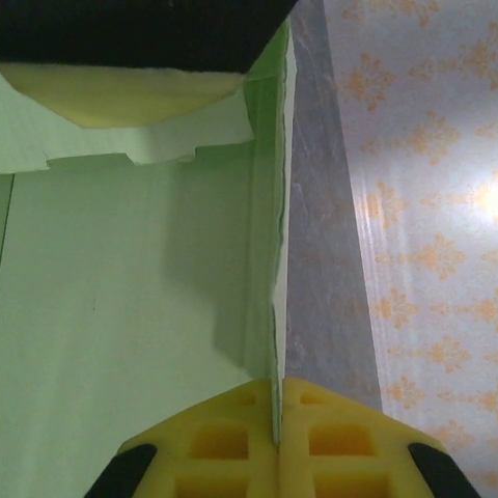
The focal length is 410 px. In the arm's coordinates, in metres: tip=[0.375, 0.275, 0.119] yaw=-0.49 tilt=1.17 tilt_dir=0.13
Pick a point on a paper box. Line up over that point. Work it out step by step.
Paper box: at (120, 312)
Where the gripper would land: (22, 362)
Offset right in the image ≈ 0.020 m
Offset up in the image ≈ 0.018 m
Image right, in the arm's axes = (cos(yaw), sin(yaw)) = (cos(-0.49), sin(-0.49)) = (0.882, -0.471)
Image up, in the arm's axes = (-sin(yaw), cos(yaw)) = (0.471, 0.882)
Move = offset right × image right + offset up × image up = 0.020 × (0.882, -0.471) + 0.018 × (0.471, 0.882) = (0.026, 0.006) m
Goal = tip + move = (0.375, 0.275) + (0.026, 0.006) = (0.401, 0.281) m
Distance to move = √(0.026² + 0.006²) = 0.027 m
Lined up before moving (within 0.02 m)? 0.027 ≥ 0.02, so no
